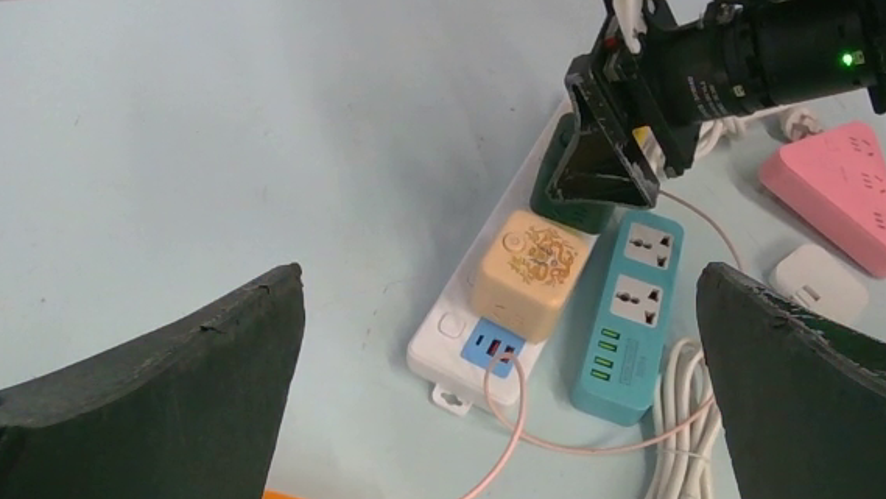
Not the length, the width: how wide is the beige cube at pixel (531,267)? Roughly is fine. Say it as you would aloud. six centimetres
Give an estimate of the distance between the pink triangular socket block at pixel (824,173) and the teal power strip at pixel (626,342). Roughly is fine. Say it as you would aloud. twenty-four centimetres
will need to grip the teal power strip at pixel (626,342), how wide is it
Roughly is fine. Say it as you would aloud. five centimetres
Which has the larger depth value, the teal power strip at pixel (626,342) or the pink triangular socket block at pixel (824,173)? the pink triangular socket block
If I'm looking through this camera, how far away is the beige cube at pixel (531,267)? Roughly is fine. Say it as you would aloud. forty-one centimetres
